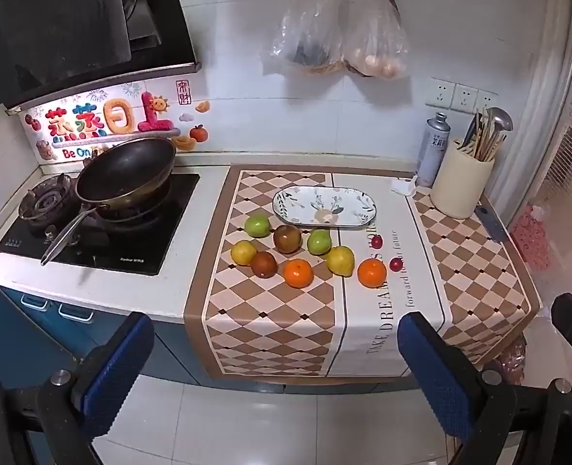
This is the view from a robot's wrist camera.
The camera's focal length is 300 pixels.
pixel column 284, row 193 depth value (mm) = 840
camera range to pixel column 222, row 408 (mm) = 1106
closest between pixel column 76, row 335 and pixel column 123, row 42 = pixel column 123, row 42
pixel column 161, row 107 distance from viewpoint (mm) = 838
